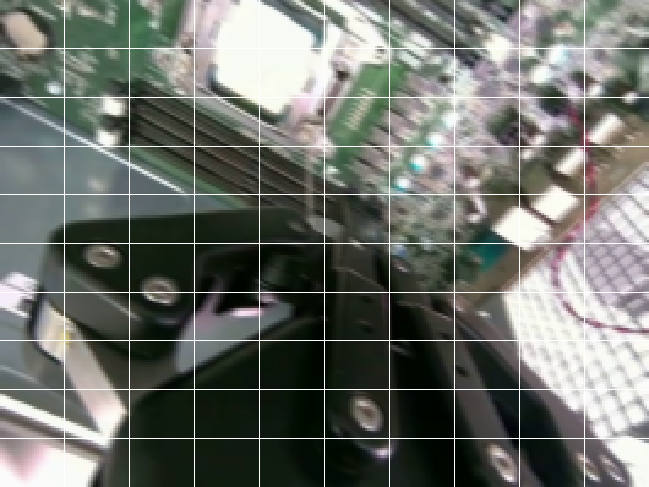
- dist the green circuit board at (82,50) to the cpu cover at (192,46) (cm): 6
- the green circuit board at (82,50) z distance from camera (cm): 21
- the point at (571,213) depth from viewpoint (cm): 19
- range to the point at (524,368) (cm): 10
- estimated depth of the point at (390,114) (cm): 20
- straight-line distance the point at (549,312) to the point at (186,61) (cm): 21
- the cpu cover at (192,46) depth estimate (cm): 19
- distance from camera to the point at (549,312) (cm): 18
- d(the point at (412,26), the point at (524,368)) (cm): 15
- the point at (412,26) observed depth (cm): 18
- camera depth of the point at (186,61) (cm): 20
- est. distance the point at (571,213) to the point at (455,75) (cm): 8
